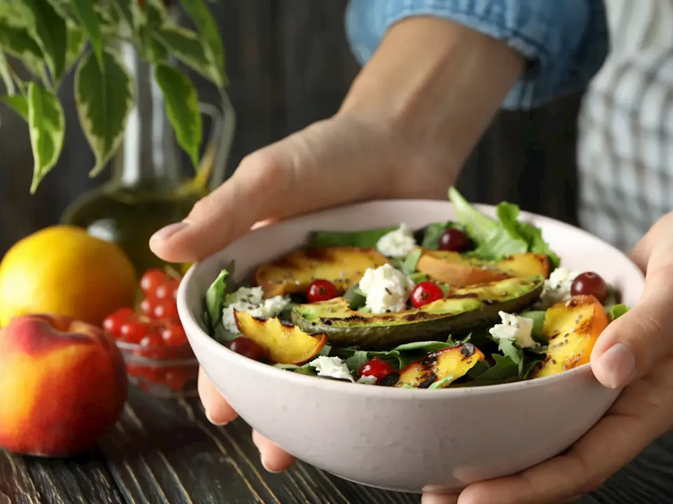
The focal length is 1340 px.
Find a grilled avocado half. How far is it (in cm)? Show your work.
Pixel: (419, 319)
Opposite edges: (299, 326), (540, 296)
Apparent span = √((540 − 299)² + (326 − 296)²) = 243 px
True span ≈ 10.6 cm
Distance = focal length × true span ÷ apparent span = 1340 × 10.6 ÷ 243 = 58.5 cm
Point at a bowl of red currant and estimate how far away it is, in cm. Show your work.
Pixel: (155, 339)
Opposite edges: (143, 274), (167, 397)
Apparent span = √((167 − 143)² + (397 − 274)²) = 125 px
True span ≈ 6.5 cm
Distance = focal length × true span ÷ apparent span = 1340 × 6.5 ÷ 125 = 69.7 cm
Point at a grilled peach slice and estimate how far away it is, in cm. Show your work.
Pixel: (316, 269)
Opposite edges: (254, 280), (384, 257)
Apparent span = √((384 − 254)² + (280 − 257)²) = 132 px
True span ≈ 6.5 cm
Distance = focal length × true span ÷ apparent span = 1340 × 6.5 ÷ 132 = 66.0 cm
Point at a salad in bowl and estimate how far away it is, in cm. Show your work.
Pixel: (416, 306)
Opposite edges: (204, 309), (620, 299)
Apparent span = √((620 − 204)² + (309 − 299)²) = 416 px
True span ≈ 18.7 cm
Distance = focal length × true span ÷ apparent span = 1340 × 18.7 ÷ 416 = 60.2 cm
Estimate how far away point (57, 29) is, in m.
0.671
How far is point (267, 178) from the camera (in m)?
0.662
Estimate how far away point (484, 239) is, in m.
0.696
